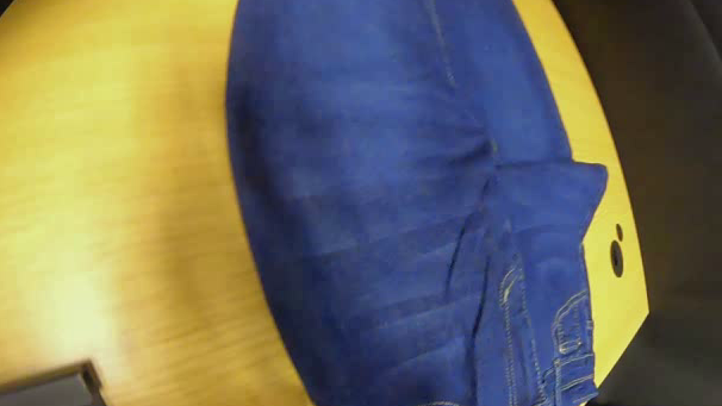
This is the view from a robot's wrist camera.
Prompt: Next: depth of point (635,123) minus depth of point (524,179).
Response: 0.178 meters

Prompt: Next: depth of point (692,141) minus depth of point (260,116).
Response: 0.201 meters

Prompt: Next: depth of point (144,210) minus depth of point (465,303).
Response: -0.053 meters

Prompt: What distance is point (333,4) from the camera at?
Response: 0.202 meters

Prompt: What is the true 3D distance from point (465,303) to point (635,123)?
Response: 0.470 meters

